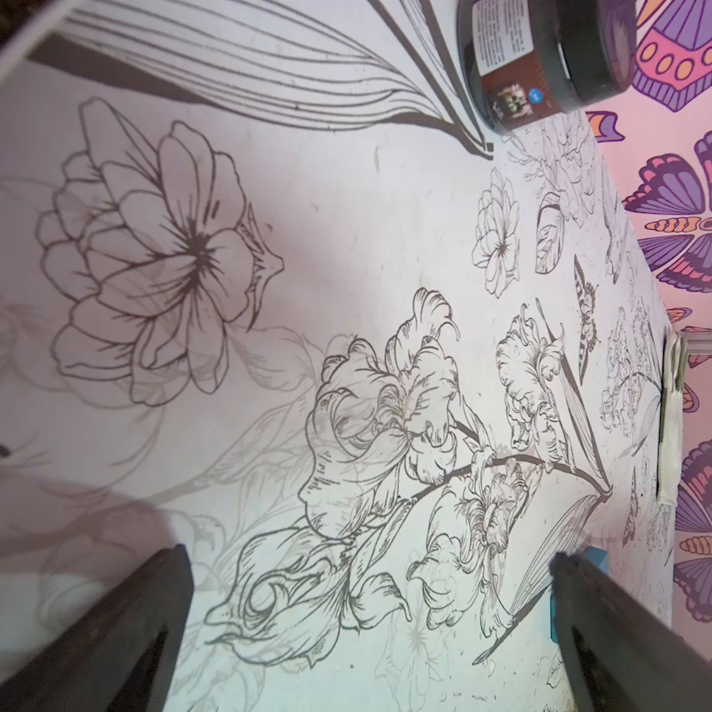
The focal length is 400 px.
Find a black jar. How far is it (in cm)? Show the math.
Pixel: (555, 50)
Edge pixels: (463, 66), (634, 66)
Apparent size = 634 - 463 = 171 px
Physical size ≈ 7.6 cm
Distance from the camera = focal length * physical size / apparent size = 400 * 7.6 / 171 = 17.8 cm
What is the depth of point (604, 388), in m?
0.374
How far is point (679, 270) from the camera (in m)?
0.588
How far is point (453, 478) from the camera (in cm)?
18.5
